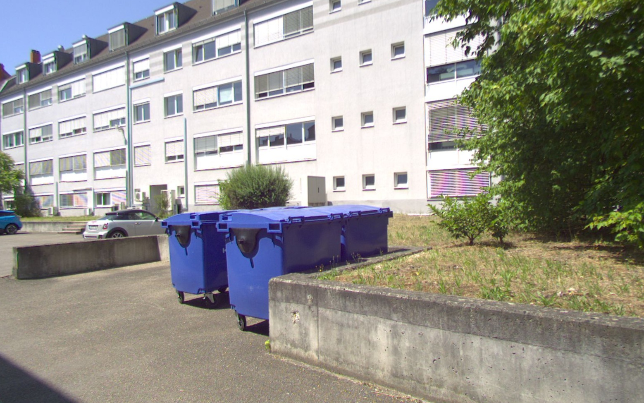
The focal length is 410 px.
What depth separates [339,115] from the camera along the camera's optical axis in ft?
70.4

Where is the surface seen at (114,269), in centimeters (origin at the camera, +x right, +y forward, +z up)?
(-472, 934, -150)

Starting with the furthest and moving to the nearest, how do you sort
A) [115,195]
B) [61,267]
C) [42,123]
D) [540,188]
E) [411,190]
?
[42,123] > [115,195] > [411,190] > [61,267] > [540,188]

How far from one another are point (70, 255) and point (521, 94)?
9.16 metres

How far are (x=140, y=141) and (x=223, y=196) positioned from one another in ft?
35.4

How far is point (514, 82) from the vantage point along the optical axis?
5109 millimetres

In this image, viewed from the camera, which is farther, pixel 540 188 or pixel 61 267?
pixel 61 267

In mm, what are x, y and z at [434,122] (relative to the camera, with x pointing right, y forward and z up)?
(5199, 19059, 3535)

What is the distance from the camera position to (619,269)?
381cm

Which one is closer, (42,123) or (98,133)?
(98,133)

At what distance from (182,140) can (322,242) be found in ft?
83.0

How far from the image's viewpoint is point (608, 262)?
4.26 meters

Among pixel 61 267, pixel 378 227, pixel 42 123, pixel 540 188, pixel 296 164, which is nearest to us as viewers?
pixel 378 227

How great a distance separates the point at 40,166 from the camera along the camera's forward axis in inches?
1467

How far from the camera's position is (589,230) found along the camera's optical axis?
24.2 feet

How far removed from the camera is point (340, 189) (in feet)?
71.1

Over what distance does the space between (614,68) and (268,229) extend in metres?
3.85

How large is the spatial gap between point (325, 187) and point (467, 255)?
1094 centimetres

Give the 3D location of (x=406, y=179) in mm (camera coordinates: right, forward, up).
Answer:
(4229, 20587, 1059)

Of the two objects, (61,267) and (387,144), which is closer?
(61,267)

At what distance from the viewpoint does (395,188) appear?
19941 mm

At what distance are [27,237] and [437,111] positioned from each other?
23.0 metres

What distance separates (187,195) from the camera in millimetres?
27271
